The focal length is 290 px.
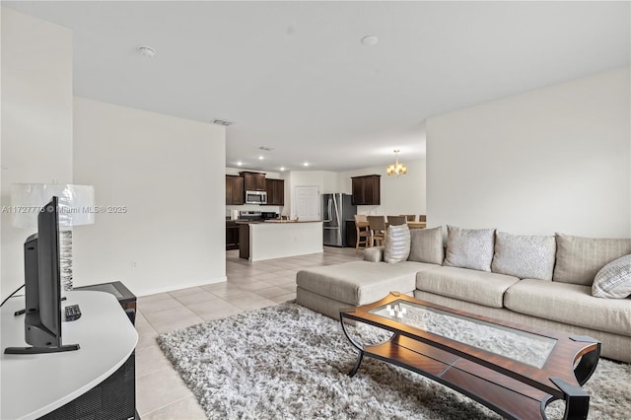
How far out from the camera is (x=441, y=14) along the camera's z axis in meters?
1.98

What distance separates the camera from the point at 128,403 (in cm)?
135

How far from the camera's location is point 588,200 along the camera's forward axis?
3.00 metres

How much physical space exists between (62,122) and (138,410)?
198cm

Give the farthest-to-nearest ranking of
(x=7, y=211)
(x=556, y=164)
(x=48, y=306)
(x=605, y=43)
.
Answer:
(x=556, y=164) > (x=605, y=43) > (x=7, y=211) > (x=48, y=306)

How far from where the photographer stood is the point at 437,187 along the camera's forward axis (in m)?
4.19

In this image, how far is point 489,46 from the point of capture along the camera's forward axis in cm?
239

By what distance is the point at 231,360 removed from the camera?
7.16 ft

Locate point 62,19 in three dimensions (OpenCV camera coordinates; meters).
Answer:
(-1.74, -1.32, 2.03)

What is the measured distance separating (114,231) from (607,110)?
5518 millimetres

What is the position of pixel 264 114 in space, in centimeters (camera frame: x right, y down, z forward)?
(-70, -132, 408)

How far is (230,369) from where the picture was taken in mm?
2055

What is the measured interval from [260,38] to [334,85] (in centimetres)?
106

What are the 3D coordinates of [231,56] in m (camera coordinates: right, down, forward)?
(-0.73, -1.33, 2.54)

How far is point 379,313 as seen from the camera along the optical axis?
81.3 inches

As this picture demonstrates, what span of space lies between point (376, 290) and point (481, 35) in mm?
2307

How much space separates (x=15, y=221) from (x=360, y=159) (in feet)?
22.0

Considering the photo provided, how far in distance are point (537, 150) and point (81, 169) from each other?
17.1 feet

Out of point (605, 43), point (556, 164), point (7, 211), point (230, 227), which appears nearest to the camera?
point (7, 211)

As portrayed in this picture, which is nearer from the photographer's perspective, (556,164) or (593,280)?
(593,280)

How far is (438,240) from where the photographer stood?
3.71 metres

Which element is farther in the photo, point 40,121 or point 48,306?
point 40,121

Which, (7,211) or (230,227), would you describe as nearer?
(7,211)
